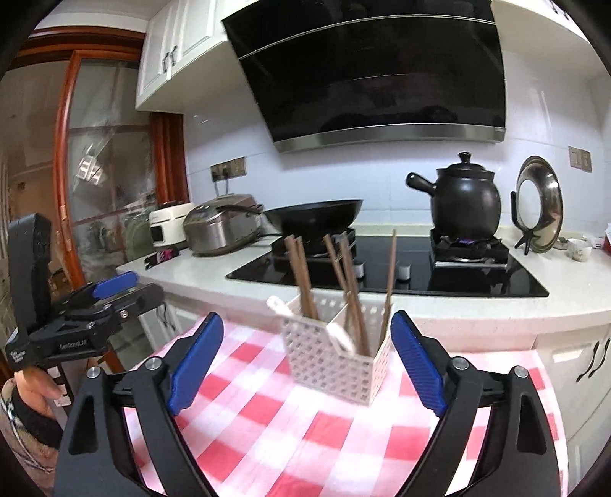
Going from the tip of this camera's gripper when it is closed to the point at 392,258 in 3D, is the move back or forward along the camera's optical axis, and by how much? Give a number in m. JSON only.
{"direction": "forward", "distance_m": 0.184}

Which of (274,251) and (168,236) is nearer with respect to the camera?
(274,251)

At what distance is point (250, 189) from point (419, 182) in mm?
839

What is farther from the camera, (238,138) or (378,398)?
(238,138)

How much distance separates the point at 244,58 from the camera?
2.011 ft

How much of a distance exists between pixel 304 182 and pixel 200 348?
3.204 feet

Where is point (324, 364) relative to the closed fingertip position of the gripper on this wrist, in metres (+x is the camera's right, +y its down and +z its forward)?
(0.024, 0.119, 0.175)

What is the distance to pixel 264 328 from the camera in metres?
0.527

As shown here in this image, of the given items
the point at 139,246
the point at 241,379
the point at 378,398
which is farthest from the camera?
the point at 139,246

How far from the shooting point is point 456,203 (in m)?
0.475

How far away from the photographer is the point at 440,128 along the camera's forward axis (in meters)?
0.627

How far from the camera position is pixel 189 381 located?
0.253 feet

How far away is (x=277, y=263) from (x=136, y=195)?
1112 millimetres

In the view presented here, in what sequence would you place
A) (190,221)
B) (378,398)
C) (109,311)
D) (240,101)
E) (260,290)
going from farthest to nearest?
(240,101)
(190,221)
(260,290)
(378,398)
(109,311)

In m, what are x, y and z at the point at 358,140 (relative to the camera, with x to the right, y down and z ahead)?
(0.188, -0.410, 0.777)

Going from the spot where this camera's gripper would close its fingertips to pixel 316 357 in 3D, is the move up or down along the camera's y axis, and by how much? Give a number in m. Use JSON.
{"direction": "down", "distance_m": 0.110}

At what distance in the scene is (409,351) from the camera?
96 mm

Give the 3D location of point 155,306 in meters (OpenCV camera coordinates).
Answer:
(-0.115, 0.040, 0.149)

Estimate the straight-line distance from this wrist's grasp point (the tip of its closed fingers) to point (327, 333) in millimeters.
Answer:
164

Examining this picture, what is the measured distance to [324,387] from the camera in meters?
0.324

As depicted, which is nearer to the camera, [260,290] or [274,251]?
[260,290]

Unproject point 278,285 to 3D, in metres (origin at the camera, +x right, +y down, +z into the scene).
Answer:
(-0.066, 0.075, 0.542)

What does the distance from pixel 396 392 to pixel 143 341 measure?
1.641 meters

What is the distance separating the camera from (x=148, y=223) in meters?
1.314

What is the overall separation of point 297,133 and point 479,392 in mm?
925

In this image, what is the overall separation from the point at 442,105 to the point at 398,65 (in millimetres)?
192

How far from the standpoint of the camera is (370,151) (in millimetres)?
846
